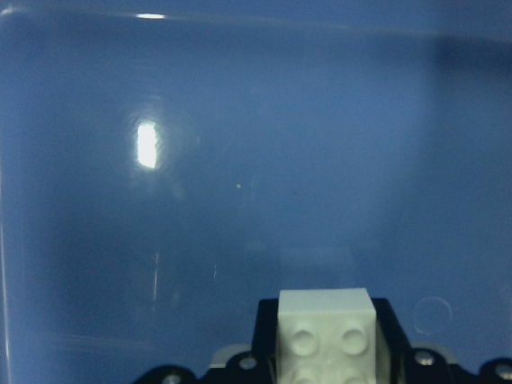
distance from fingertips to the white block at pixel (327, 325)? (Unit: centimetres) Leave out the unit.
2.5
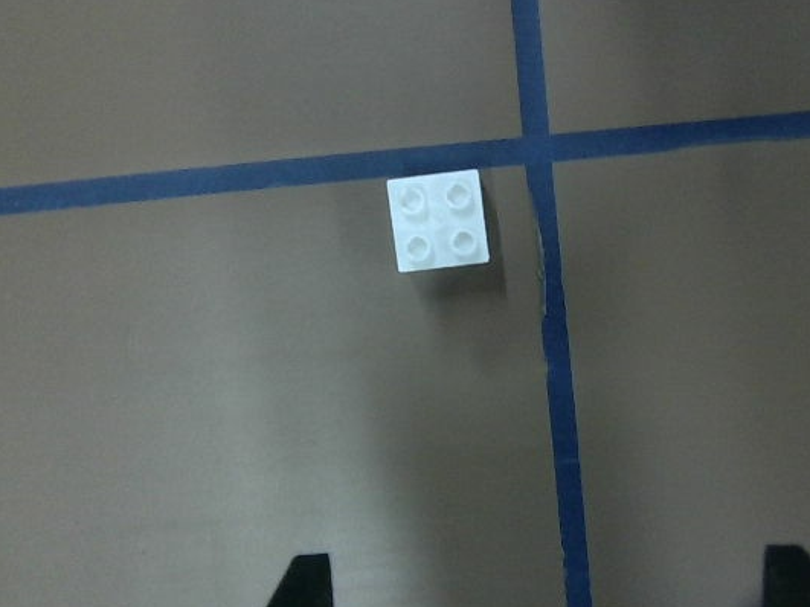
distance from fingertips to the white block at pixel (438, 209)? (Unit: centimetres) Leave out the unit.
12.9
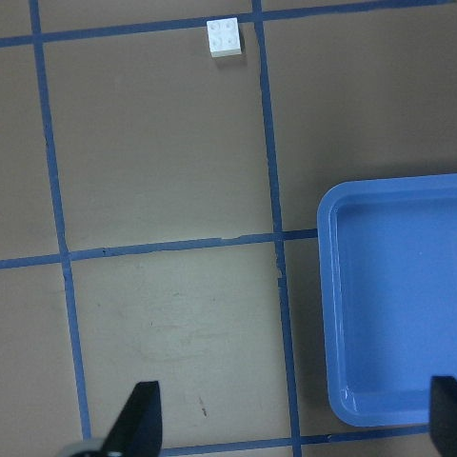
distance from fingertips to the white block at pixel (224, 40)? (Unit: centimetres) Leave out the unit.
39.3
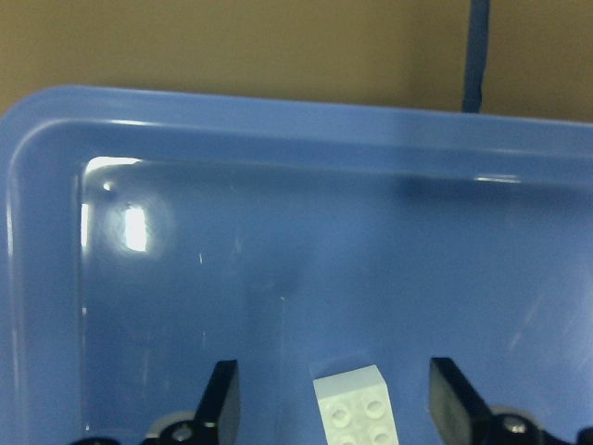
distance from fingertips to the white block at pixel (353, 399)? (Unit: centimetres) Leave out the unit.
3.7
